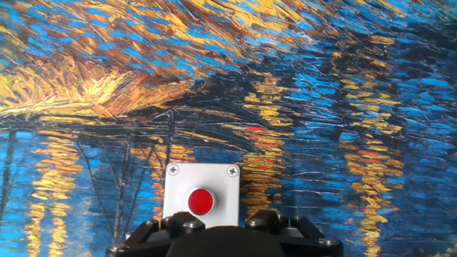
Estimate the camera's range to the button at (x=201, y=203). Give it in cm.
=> 28.4 centimetres
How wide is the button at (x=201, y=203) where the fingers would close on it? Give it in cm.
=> 2.3 centimetres
